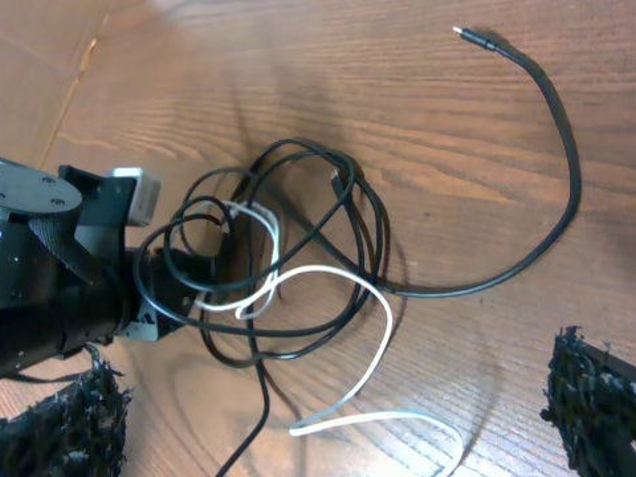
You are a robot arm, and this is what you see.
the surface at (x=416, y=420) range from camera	10.4 inches
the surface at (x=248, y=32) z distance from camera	20.0 inches
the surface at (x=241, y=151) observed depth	17.6 inches
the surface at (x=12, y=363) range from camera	9.5 inches
